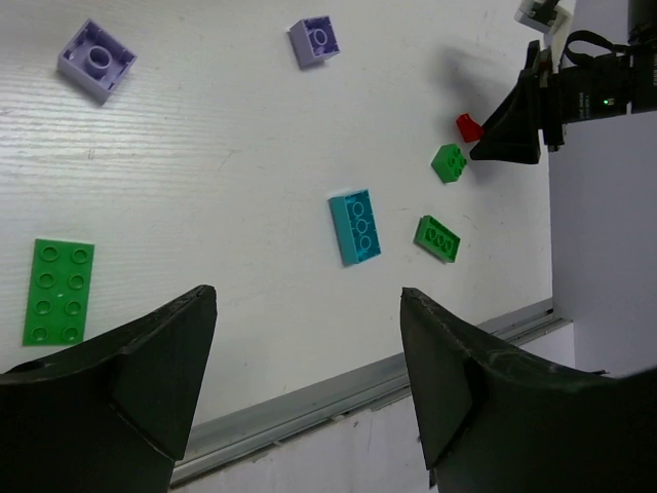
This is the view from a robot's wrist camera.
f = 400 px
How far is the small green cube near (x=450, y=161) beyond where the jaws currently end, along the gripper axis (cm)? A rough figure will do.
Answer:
~28 centimeters
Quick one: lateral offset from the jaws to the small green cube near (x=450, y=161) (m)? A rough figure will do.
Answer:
right 0.15 meters
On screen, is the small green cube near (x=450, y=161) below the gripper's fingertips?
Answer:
no
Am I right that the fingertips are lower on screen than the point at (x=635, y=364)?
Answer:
no
